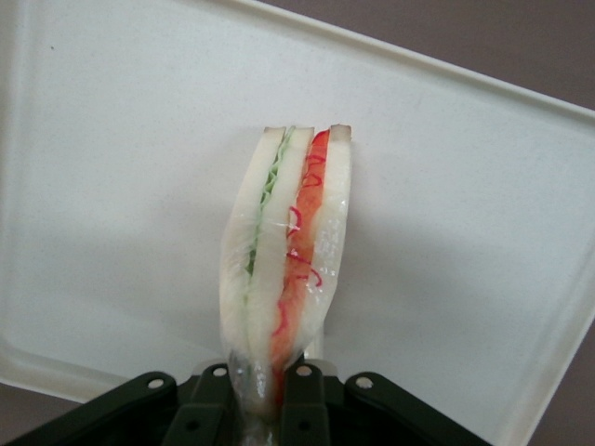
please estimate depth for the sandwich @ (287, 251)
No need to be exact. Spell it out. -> Thirteen centimetres.
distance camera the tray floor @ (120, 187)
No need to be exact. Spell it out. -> Twenty-two centimetres.
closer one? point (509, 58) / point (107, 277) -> Point (509, 58).
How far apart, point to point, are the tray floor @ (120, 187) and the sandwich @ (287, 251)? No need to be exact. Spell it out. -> Fourteen centimetres.
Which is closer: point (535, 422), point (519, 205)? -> Point (519, 205).
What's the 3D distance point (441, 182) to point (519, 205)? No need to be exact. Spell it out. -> Five centimetres.
